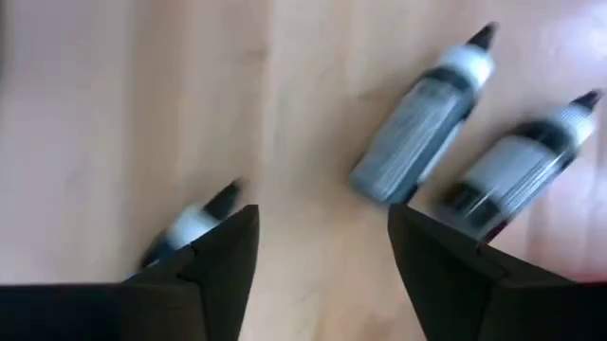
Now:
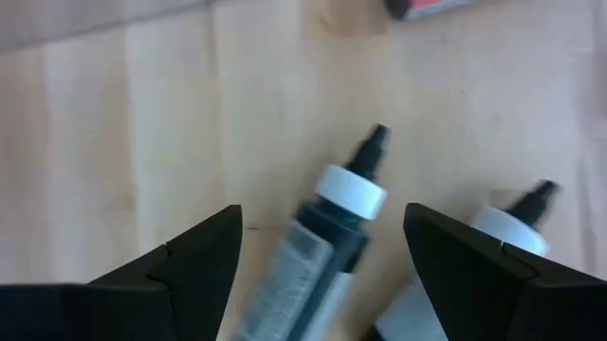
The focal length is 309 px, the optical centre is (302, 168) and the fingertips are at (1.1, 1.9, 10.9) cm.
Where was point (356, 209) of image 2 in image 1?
[474, 74]
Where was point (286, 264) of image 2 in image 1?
[418, 110]
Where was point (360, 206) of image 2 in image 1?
[477, 73]
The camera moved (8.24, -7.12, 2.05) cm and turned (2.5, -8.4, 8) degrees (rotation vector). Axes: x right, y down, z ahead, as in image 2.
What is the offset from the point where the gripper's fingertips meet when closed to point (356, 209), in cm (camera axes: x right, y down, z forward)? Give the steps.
Match in image 1: (474, 74)
Lens distortion: small
With the camera's turn undone = (474, 74) rotated by (-2.5, 8.4, -8) degrees = (520, 52)
Shift in x = 520 - 356 = 164 px
Pixels from centre = 520 - 302 = 218 px
Depth = (focal length * move right - pixels from centre * move ahead) / shift = (309 * 8.24 - 218 * 2.05) / 164 = (2546.16 - 446.9) / 164 = 2099.26 / 164 = 12.8 cm
Right of the camera = (x - centre x) * depth / focal length = (356 - 302) * 12.8 / 309 = 2.2 cm
Down from the camera = (y - centre y) * depth / focal length = (209 - 168) * 12.8 / 309 = 1.7 cm
From the fingertips = (right, down, depth) - fingertips = (2.2, 1.7, 12.8) - (1.1, 1.9, 10.9) = (1.1, -0.2, 1.9) cm
Between the fingers? no
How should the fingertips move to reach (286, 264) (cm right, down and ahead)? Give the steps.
Match in image 1: (418, 110)
Lens distortion: small
With the camera's turn undone = (418, 110) rotated by (-2.5, 8.4, -8) degrees = (463, 101)
Shift in x = 463 - 286 = 177 px
Pixels from centre = 463 - 302 = 161 px
Depth = (focal length * move right - pixels from centre * move ahead) / shift = (309 * 8.24 - 161 * 2.05) / 177 = (2546.16 - 330.05) / 177 = 2216.11 / 177 = 12.5 cm
Right of the camera = (x - centre x) * depth / focal length = (286 - 302) * 12.5 / 309 = -0.6 cm
Down from the camera = (y - centre y) * depth / focal length = (264 - 168) * 12.5 / 309 = 3.9 cm
From the fingertips = (right, down, depth) - fingertips = (-0.6, 3.9, 12.5) - (1.1, 1.9, 10.9) = (-1.7, 2.0, 1.6) cm
Between the fingers? no
